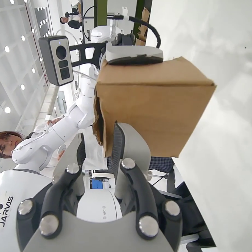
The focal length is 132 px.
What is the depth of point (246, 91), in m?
0.19
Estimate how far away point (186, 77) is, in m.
0.10
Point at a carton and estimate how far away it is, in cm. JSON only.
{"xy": [153, 105], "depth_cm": 10.5}
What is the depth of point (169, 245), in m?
0.05
